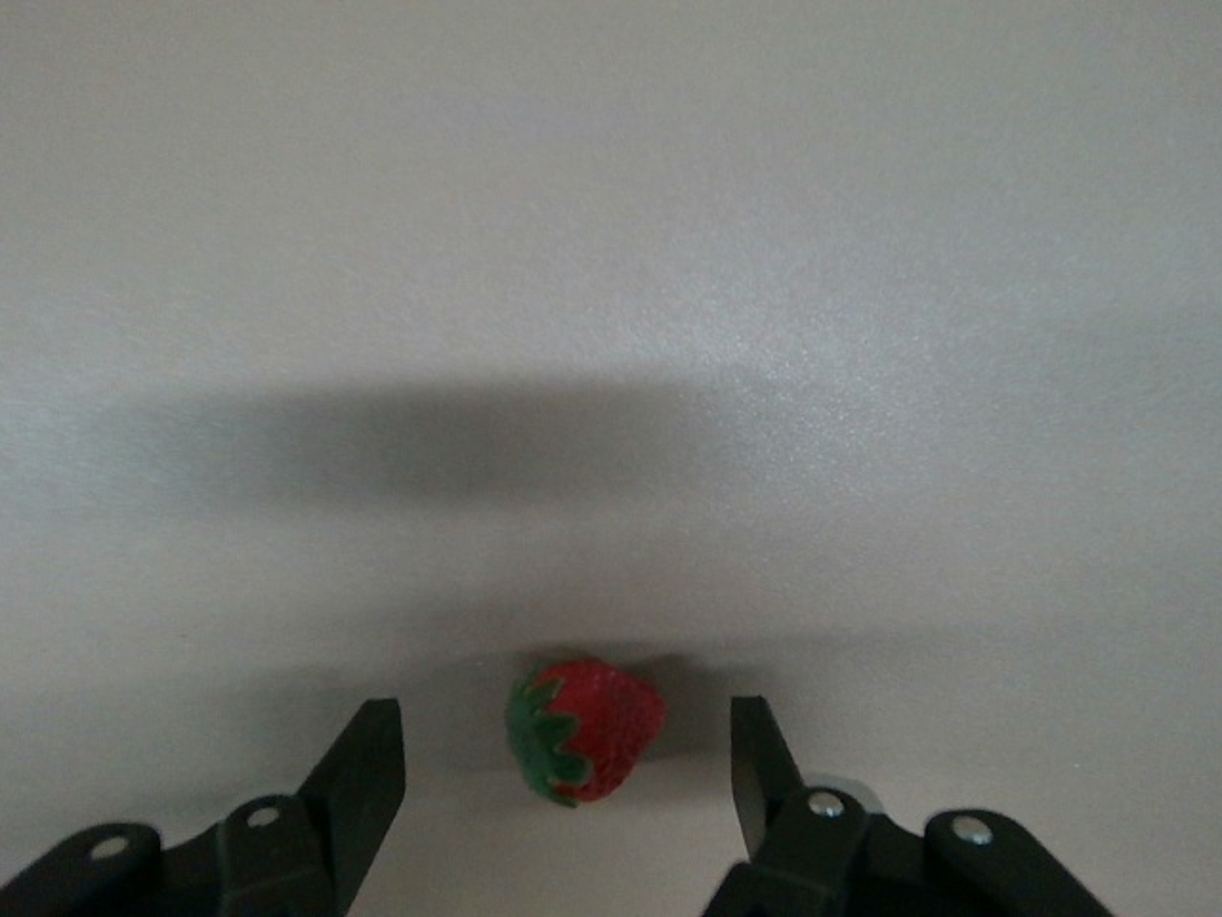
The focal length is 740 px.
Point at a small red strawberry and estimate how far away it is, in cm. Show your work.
Position in the image: (583, 717)
Opposite edges: (544, 795), (609, 665)
Span in pixels = sqrt((609 - 544)^2 + (795 - 665)^2) = 145 px
Physical span ≈ 3.1 cm
Distance from the camera = focal length * physical span / span in pixels = 740 * 3.1 / 145 = 15.8 cm
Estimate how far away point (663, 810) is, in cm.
17.8
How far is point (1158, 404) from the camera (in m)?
0.170
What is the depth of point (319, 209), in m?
0.170
